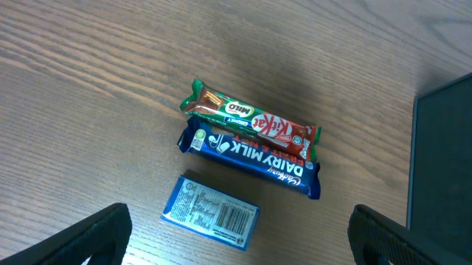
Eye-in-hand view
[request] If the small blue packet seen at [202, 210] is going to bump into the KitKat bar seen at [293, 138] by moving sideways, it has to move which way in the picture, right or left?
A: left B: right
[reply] B: right
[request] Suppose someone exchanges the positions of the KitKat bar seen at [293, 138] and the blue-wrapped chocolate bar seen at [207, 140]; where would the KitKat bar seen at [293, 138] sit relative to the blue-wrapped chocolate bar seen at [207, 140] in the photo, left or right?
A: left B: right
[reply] A: left
